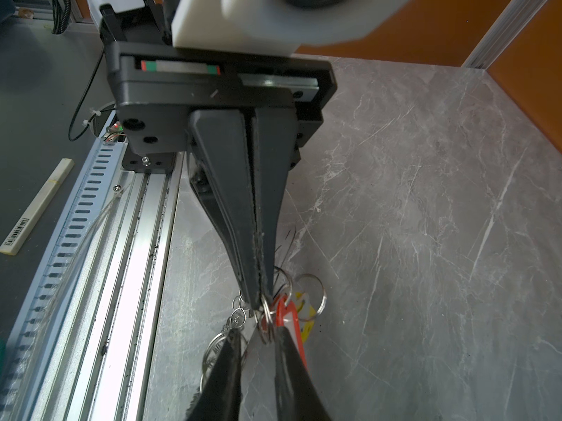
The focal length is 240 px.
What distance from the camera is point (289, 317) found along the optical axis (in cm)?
11.3

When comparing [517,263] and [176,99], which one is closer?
[176,99]

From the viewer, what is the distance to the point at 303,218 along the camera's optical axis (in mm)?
332

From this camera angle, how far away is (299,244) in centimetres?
31.2

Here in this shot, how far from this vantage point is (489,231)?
1.247ft

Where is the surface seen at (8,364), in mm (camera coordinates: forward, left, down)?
(197, 251, 133)

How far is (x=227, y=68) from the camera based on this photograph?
0.10 metres

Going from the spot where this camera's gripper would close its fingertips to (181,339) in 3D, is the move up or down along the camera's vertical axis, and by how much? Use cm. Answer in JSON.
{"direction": "down", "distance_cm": 7.5}

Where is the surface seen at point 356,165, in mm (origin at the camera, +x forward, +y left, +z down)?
(400, -121, -70)

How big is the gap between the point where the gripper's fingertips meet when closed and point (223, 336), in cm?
17.3

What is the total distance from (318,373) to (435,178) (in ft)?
1.12

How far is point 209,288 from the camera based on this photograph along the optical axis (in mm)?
264

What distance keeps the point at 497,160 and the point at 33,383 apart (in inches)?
27.87

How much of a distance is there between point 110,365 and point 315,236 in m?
0.26

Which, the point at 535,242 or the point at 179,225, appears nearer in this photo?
the point at 179,225

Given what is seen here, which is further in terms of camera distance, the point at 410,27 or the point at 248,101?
the point at 410,27

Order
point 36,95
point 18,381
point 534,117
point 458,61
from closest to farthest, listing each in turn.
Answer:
point 18,381, point 36,95, point 534,117, point 458,61

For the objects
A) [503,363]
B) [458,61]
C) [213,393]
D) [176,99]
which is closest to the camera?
[213,393]

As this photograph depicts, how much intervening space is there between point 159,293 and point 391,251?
293 mm

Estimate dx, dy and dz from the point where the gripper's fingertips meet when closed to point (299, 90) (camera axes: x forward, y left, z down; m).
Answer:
(0.022, -0.019, -0.103)

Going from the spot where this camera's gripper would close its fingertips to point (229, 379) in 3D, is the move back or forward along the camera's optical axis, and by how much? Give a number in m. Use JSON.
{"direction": "back", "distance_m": 0.028}

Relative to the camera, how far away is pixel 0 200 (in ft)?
0.86

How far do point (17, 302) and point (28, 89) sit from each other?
0.35 meters

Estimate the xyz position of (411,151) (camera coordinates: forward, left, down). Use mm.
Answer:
(440, -227, -98)

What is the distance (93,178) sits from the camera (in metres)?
0.30

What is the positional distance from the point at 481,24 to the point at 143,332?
2.994 ft

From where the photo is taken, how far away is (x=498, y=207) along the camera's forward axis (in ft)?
1.34
